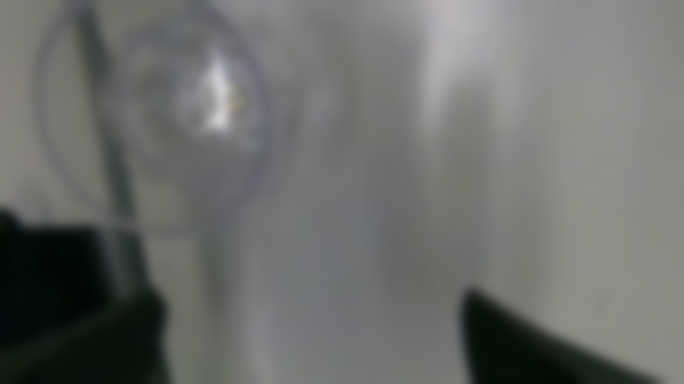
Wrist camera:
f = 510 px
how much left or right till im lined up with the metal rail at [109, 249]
Left by 0.117m.
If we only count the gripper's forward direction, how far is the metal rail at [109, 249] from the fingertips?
0.093m.
